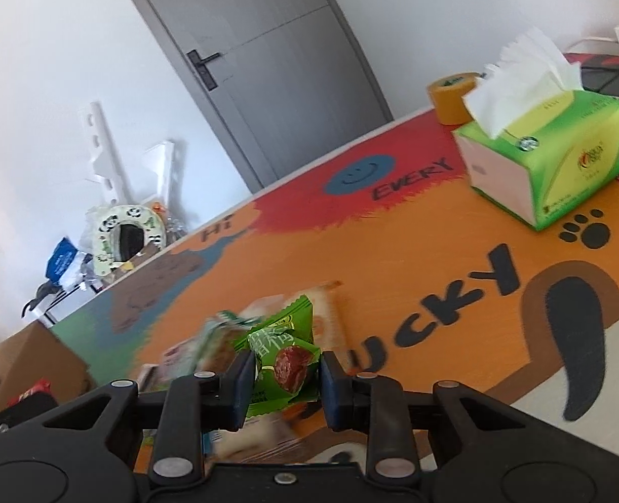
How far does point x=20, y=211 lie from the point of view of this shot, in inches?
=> about 68.4 in
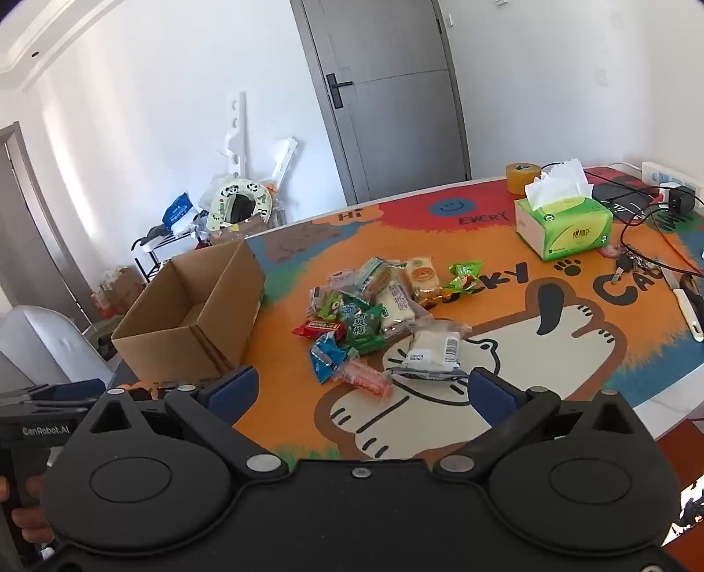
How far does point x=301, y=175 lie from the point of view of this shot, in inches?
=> about 79.4 in
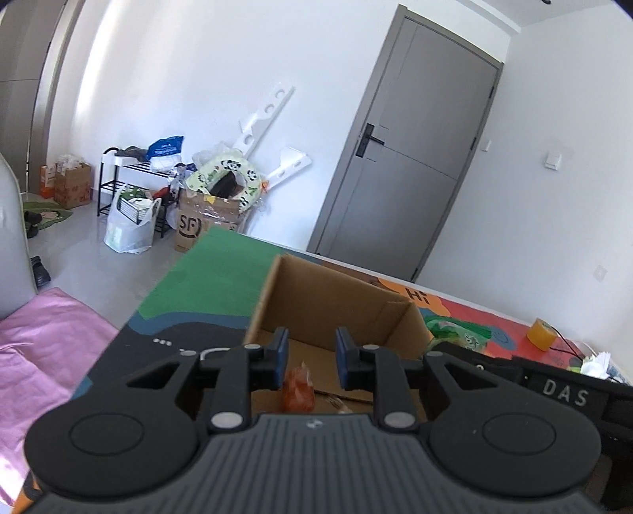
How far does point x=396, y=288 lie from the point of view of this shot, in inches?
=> about 22.8 in
